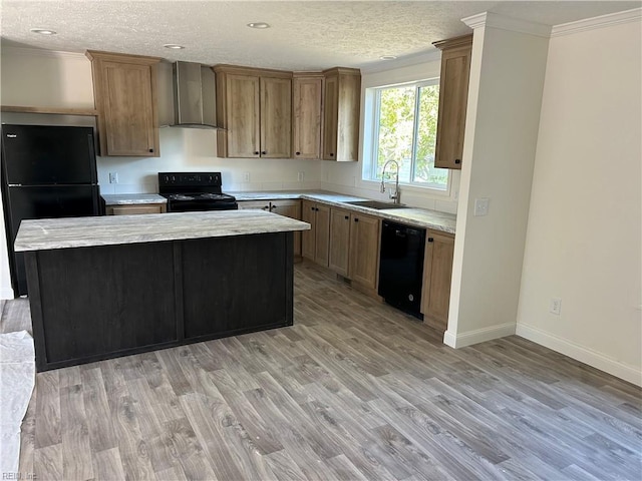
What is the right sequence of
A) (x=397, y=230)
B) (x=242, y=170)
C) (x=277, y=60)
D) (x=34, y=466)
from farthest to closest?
(x=242, y=170), (x=277, y=60), (x=397, y=230), (x=34, y=466)

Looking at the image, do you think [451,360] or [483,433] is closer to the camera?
[483,433]

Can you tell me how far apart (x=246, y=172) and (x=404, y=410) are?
4.03 metres

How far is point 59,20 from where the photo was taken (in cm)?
334

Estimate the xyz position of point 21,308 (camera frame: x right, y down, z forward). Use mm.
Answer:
(-2658, 601, 4078)

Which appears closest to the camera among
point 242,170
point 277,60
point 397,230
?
point 397,230

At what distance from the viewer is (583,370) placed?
316 cm

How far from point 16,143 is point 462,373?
4.10m

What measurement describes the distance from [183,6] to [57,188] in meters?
2.22

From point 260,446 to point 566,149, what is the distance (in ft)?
9.30

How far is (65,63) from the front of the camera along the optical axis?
4652 millimetres

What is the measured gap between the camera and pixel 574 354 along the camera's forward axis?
3330mm

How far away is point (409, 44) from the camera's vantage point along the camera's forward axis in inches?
155

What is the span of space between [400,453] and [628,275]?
1957 millimetres

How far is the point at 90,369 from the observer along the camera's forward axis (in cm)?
301

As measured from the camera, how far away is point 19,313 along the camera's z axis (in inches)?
156

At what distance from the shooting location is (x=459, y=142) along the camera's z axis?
3564mm

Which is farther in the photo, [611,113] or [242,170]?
[242,170]

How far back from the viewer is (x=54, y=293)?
2914mm

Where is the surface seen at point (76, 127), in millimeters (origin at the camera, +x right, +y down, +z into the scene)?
(-2237, -1033, 4207)

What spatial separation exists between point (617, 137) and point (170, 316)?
128 inches

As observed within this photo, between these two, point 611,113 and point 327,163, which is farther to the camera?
point 327,163

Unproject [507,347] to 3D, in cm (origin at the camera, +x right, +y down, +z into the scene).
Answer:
(143, 82, 352)
